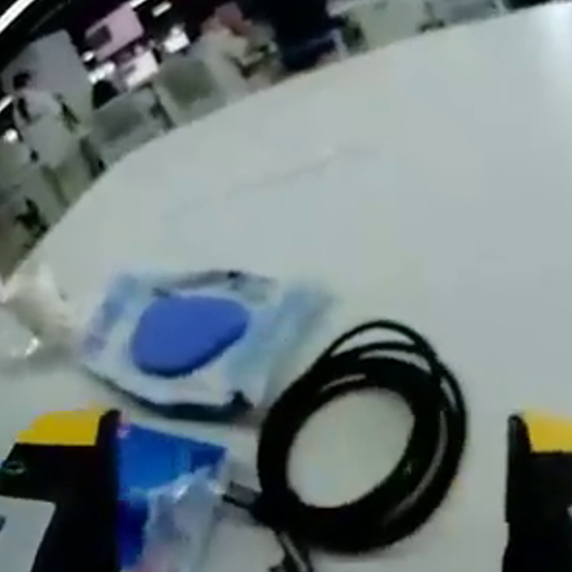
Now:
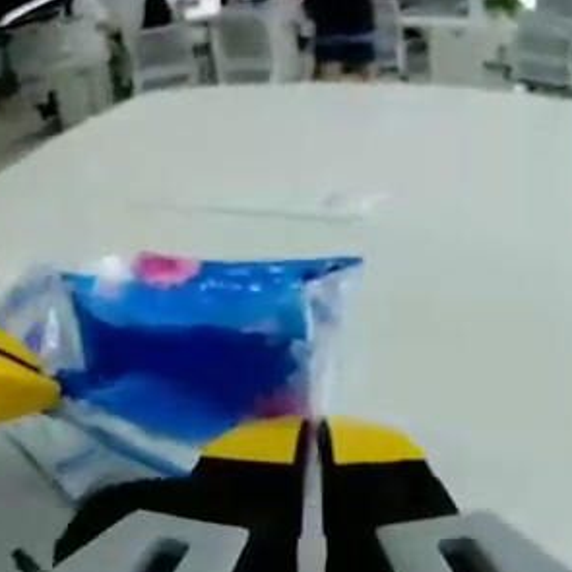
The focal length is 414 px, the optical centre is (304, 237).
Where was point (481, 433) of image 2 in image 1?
[551, 222]
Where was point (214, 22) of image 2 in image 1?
[156, 80]
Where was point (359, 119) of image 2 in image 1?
[336, 90]
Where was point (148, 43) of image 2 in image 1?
[104, 120]
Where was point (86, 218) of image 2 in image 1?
[137, 244]
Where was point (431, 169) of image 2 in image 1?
[416, 97]
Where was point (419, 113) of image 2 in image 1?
[384, 68]
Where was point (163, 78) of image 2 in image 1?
[131, 143]
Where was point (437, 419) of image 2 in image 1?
[514, 228]
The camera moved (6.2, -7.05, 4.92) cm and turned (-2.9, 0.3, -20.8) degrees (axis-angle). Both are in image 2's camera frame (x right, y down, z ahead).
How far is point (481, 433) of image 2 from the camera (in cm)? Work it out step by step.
Match in image 1: (551, 222)
Lens distortion: too large to triangulate
Depth ~ 19.5 cm
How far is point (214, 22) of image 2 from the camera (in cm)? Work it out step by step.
Match in image 1: (156, 80)
Lens distortion: too large to triangulate
Depth ~ 261.1 cm
